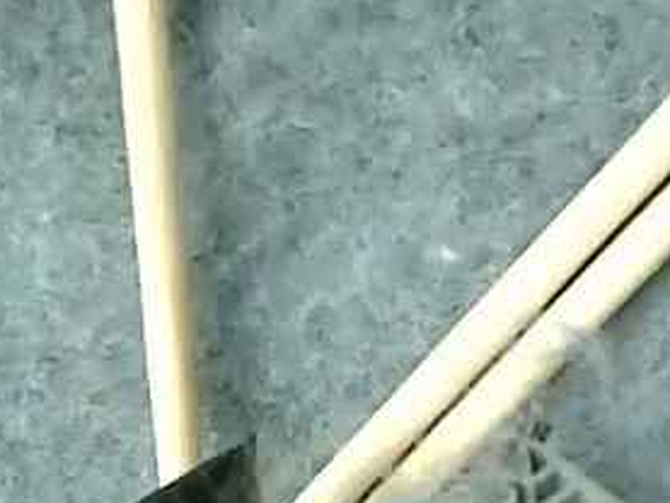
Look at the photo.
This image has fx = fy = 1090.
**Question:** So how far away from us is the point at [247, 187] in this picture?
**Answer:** about 12.9 cm

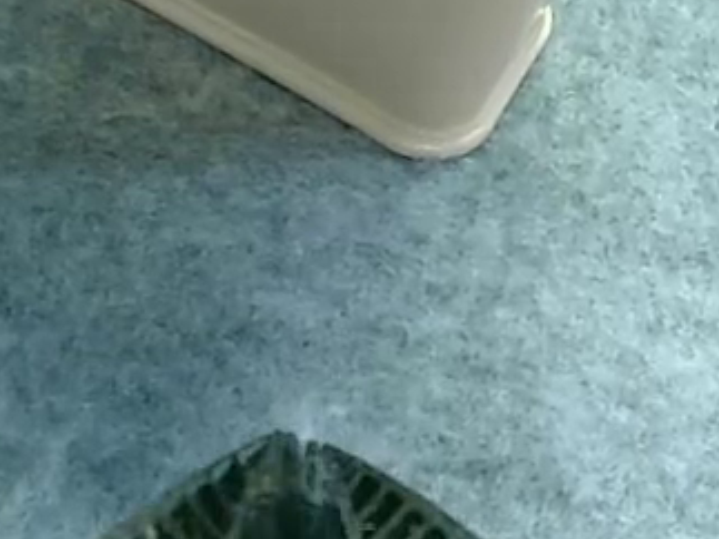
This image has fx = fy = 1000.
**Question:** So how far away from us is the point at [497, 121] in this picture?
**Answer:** about 24.4 cm

